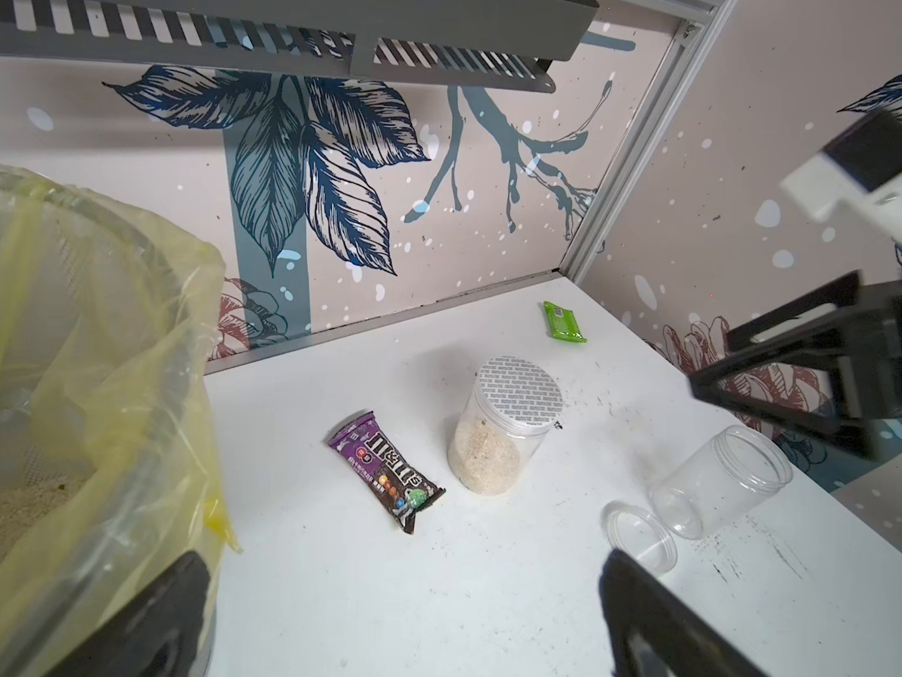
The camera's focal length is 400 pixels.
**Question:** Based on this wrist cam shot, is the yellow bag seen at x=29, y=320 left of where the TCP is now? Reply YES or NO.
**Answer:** YES

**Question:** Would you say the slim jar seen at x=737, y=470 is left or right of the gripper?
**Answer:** Looks like right.

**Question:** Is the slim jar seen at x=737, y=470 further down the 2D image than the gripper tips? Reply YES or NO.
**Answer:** NO.

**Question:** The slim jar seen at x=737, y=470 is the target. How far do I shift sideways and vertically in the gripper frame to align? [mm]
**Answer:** Move 320 mm right and 182 mm down.

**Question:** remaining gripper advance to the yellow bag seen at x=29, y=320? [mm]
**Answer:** 132 mm along the approach axis.

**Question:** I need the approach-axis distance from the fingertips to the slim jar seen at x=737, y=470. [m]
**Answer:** Approx. 0.221 m.

